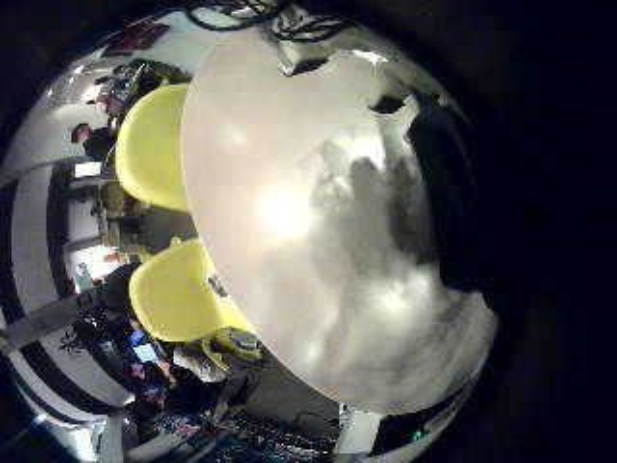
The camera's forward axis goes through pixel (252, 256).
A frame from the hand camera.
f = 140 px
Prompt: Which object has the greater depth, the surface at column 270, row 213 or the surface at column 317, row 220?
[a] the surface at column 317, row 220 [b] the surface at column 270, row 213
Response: b

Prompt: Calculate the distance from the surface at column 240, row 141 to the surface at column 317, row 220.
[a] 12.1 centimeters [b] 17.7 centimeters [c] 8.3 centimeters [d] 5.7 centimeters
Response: a

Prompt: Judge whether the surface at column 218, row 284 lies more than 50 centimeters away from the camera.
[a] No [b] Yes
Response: b

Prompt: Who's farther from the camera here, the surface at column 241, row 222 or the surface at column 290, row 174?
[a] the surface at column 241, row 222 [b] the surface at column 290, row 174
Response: a

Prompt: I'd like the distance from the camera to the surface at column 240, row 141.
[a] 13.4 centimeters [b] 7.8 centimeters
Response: a

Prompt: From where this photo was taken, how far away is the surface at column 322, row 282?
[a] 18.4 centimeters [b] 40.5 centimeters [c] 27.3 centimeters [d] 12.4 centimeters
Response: d

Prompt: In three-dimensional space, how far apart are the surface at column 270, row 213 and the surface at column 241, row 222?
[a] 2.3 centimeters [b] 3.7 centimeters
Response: b

